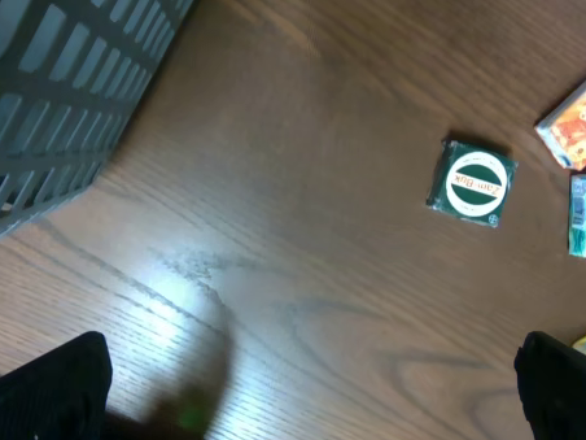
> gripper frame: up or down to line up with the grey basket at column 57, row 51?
up
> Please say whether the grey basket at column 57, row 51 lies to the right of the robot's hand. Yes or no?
no
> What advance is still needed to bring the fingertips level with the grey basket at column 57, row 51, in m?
0.109
